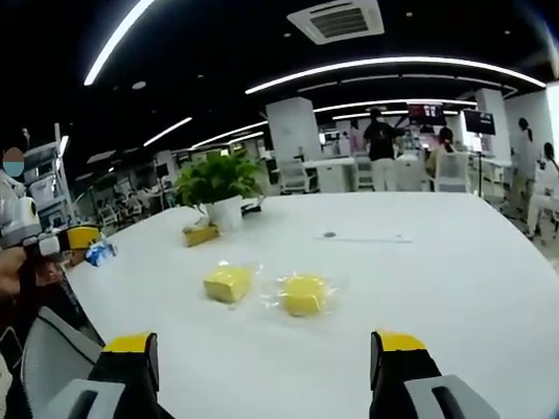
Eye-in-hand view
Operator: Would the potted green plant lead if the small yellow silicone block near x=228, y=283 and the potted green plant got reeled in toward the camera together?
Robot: No
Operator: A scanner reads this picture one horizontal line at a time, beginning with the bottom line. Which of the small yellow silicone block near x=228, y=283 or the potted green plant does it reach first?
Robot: The small yellow silicone block
